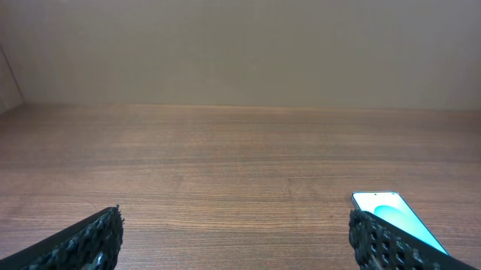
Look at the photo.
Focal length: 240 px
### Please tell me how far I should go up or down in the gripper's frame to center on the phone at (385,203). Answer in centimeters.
down by 15.7 centimeters

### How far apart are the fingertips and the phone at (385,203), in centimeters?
31.3 centimeters

